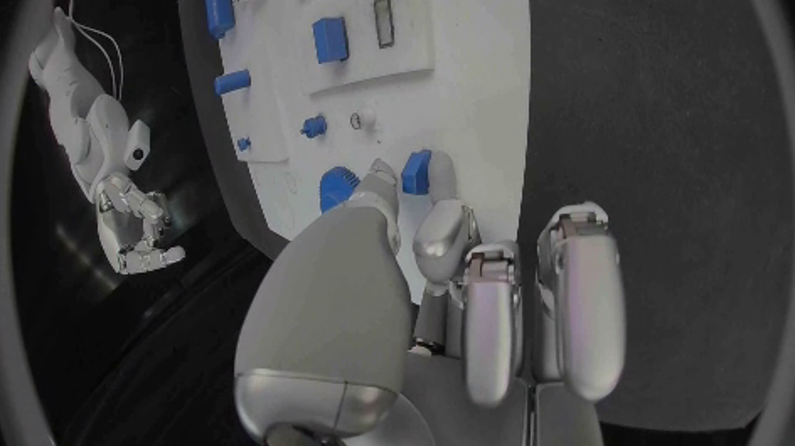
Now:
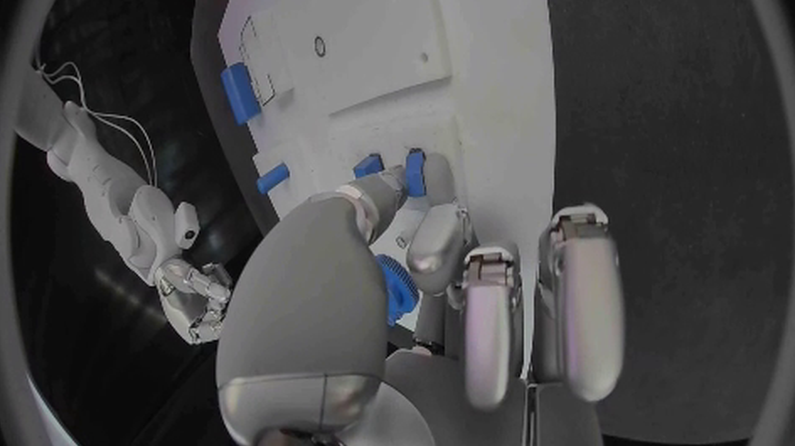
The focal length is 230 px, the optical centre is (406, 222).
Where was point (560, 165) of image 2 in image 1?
[539, 2]
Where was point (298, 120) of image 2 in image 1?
[269, 18]
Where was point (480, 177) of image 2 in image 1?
[451, 25]
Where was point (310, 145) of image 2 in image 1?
[276, 44]
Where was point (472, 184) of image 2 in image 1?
[441, 35]
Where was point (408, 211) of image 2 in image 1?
[367, 91]
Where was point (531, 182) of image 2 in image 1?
[508, 22]
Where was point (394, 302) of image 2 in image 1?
hidden
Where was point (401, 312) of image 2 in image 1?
hidden
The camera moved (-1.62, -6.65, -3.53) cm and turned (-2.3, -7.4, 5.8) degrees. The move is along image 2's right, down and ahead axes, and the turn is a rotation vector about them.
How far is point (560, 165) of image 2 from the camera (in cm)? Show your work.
In image 1: (539, 2)
Lens distortion: too large to triangulate
Depth by eye ≈ 9.9 cm
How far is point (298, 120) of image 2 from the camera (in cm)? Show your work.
In image 1: (269, 18)
Lens distortion: too large to triangulate
Depth by eye ≈ 20.6 cm
